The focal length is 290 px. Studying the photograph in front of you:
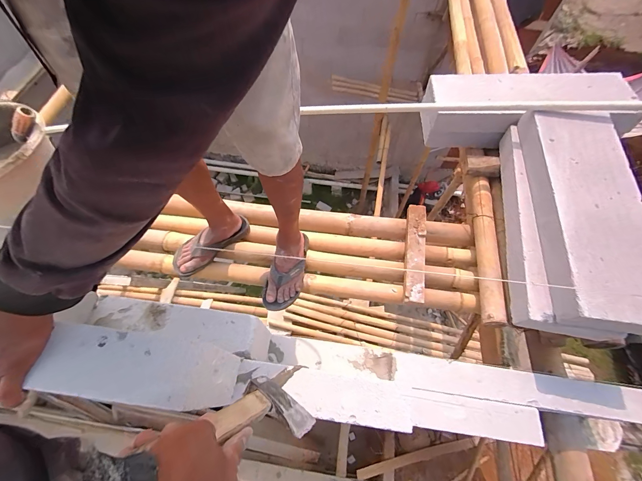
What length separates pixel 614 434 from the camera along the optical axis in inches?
30.59

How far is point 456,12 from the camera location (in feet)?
4.638

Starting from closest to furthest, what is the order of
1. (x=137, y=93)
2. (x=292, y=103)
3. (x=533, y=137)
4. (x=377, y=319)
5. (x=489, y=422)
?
(x=137, y=93) < (x=292, y=103) < (x=489, y=422) < (x=533, y=137) < (x=377, y=319)

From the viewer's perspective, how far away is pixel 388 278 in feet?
2.869

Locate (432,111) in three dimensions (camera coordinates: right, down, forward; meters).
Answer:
(0.338, -0.392, 0.879)

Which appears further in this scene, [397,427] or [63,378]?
[397,427]

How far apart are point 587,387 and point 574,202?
0.439 meters

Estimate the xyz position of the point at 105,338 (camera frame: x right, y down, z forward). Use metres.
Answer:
(-0.251, 0.114, 0.338)

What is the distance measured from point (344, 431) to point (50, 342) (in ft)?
7.464

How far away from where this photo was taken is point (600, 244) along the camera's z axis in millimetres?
651

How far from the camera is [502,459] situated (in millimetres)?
1753

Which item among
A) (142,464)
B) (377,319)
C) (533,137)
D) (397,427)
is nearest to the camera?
(142,464)

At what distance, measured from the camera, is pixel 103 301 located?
21.91 inches

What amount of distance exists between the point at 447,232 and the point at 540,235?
0.262 m

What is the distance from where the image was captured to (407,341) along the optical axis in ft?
6.957

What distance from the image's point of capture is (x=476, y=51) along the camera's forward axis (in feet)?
4.186

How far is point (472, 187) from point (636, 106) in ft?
1.261

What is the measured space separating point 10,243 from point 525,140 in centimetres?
105.7

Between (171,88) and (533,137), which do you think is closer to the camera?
(171,88)

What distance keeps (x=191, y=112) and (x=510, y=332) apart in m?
1.578

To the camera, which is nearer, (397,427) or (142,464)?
(142,464)

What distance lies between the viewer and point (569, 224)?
2.082 feet

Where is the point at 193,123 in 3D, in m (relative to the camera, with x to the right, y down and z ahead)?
(-0.081, -0.074, 0.184)
